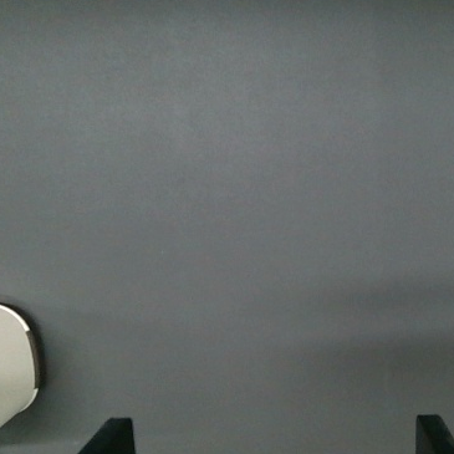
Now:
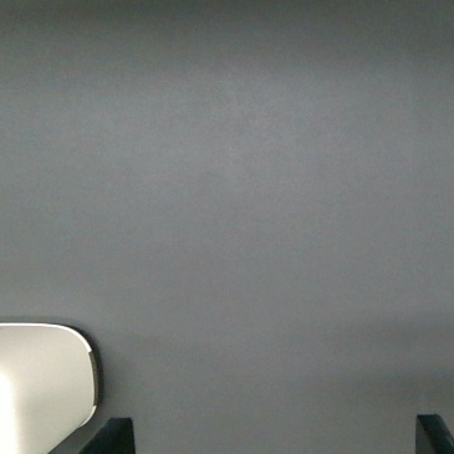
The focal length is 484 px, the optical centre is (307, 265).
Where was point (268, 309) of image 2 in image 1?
[222, 280]
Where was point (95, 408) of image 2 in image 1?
[36, 391]
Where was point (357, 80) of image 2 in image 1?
[314, 28]
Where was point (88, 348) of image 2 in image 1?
[25, 327]
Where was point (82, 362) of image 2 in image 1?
[20, 344]
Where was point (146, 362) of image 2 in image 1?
[92, 340]
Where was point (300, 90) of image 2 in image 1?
[251, 39]
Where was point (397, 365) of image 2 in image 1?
[360, 336]
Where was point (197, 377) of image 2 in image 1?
[148, 355]
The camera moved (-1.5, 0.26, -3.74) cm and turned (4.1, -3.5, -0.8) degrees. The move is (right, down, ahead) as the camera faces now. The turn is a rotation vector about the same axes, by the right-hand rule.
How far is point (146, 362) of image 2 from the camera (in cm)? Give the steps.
Match in image 1: (92, 340)
Lens distortion: small
Without the rotation = (92, 340) rotated by (-4.1, 3.5, 0.8) degrees = (123, 371)
Shift in x = 123 - 146 = -23 px
Pixels from centre = 123 - 307 = -184 px
Depth = (focal length * move right - pixels from centre * move ahead) / shift = (484 * (-1.5) - (-184) * (-3.74)) / (-23) = (-726 - 688.16) / (-23) = -1414.16 / (-23) = 61.5 cm
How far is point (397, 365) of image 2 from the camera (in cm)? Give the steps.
Match in image 1: (360, 336)
Lens distortion: small
Without the rotation = (360, 336) rotated by (-4.1, 3.5, 0.8) degrees = (390, 374)
Shift in y = 374 - 365 = 9 px, too small to triangulate
Depth: about 58.4 cm
